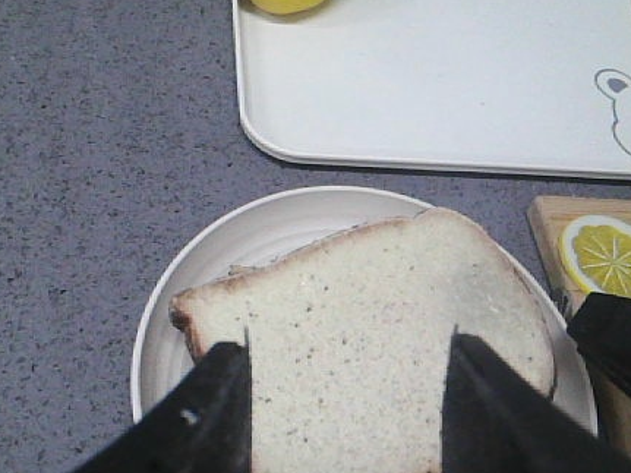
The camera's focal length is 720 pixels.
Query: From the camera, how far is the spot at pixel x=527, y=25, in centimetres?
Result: The spot at pixel x=527, y=25 sits about 51.8 centimetres away.
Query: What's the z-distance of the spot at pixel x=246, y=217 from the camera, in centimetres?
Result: Maybe 34.0 centimetres.
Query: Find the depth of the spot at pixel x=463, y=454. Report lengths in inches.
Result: It's roughly 4.0 inches from the lens.
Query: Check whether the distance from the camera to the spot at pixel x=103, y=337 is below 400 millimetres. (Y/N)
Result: Y
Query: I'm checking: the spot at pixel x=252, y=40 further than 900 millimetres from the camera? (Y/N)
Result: N
